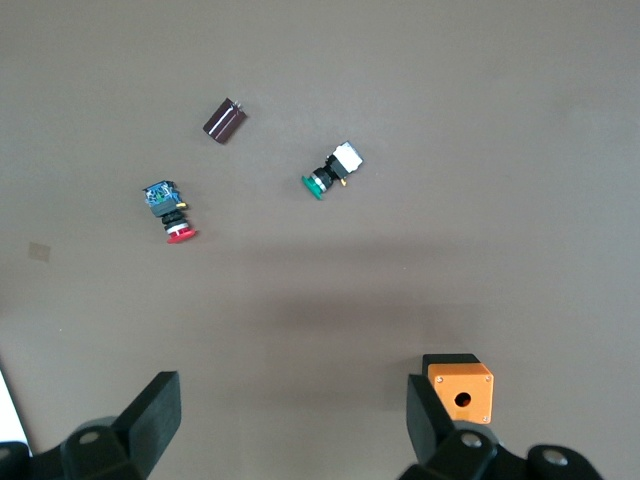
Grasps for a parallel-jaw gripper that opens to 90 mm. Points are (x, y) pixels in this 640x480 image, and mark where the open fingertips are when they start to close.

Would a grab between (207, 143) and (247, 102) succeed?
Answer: Yes

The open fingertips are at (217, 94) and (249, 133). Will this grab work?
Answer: Yes

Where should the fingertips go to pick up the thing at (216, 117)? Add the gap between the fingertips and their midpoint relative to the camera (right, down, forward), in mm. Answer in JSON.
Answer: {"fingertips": [[210, 109], [241, 135]], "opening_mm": 51, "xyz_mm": [-125, -155, 501]}

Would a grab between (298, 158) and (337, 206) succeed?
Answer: Yes

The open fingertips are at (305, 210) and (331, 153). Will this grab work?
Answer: No

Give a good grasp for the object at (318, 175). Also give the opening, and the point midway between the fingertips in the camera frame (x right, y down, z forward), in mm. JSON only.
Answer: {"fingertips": [[318, 154], [348, 191]], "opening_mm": 61, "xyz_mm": [15, -90, 511]}

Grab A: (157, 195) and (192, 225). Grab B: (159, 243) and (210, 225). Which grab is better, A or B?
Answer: B

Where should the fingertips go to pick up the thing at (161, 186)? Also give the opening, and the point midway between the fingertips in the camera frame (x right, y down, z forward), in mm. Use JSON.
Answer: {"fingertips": [[155, 219], [194, 201]], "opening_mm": 60, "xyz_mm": [-198, -42, 518]}

